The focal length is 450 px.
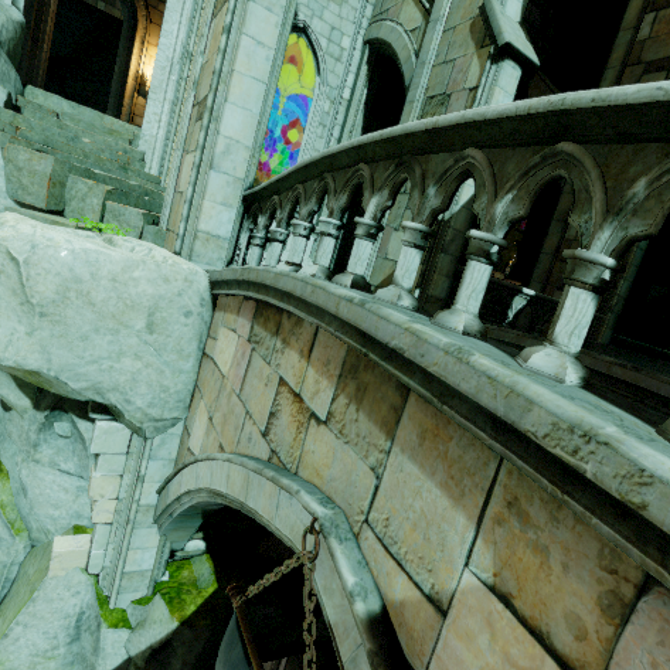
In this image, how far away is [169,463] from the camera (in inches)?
284

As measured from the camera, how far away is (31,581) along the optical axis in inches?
298

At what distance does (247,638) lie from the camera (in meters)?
3.45

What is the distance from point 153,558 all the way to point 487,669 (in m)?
7.10

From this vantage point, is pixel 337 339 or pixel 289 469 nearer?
pixel 337 339

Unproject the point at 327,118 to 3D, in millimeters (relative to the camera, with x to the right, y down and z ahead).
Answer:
(-139, -6082, 12912)

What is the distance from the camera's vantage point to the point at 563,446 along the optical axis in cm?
147

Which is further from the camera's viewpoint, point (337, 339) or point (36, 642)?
point (36, 642)

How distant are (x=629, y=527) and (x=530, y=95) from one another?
16652 mm

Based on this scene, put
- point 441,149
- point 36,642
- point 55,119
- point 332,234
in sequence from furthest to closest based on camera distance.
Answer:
point 55,119
point 36,642
point 332,234
point 441,149

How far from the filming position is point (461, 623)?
6.44 feet

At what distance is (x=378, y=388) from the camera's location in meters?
2.82

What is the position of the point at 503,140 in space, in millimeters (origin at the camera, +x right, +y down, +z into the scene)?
(947, -1081, 2469)

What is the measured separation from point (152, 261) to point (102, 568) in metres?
5.07

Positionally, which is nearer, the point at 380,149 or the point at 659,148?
the point at 659,148

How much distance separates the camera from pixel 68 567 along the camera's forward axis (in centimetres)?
731

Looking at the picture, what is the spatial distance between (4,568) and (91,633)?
2.03 m

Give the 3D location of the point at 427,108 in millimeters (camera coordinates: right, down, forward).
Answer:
(1941, -4688, 9327)

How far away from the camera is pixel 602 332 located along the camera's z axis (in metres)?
11.1

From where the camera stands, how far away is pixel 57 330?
5.60m

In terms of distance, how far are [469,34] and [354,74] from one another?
4.92m

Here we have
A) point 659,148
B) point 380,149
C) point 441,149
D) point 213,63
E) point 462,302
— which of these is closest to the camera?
point 659,148

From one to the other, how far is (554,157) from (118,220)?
25.1ft
